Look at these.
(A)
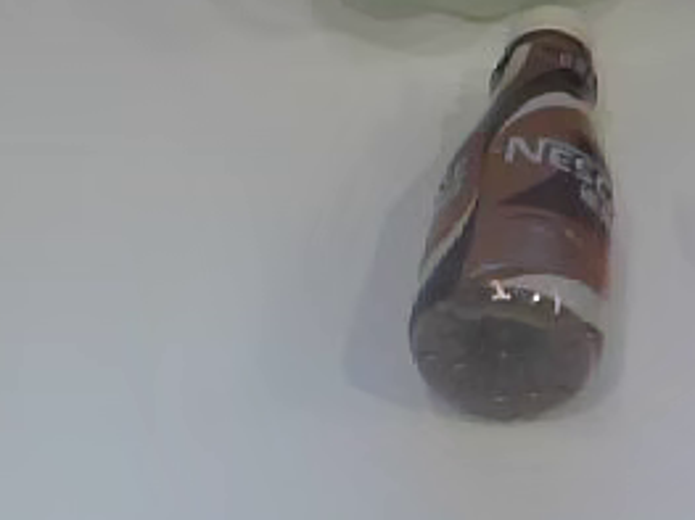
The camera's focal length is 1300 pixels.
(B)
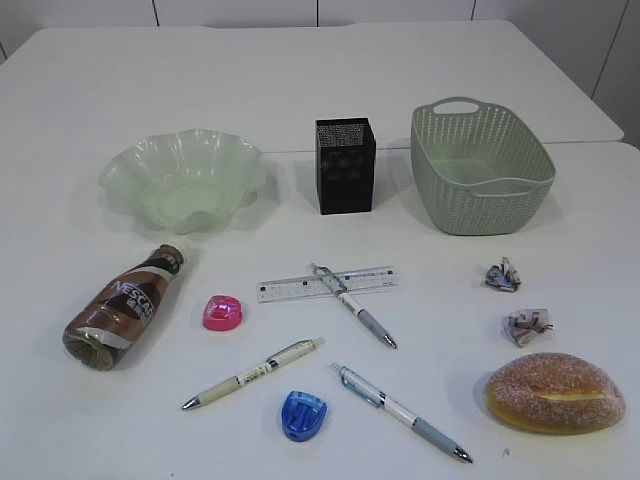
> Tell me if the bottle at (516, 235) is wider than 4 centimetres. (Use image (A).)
yes
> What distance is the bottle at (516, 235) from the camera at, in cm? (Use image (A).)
38.0
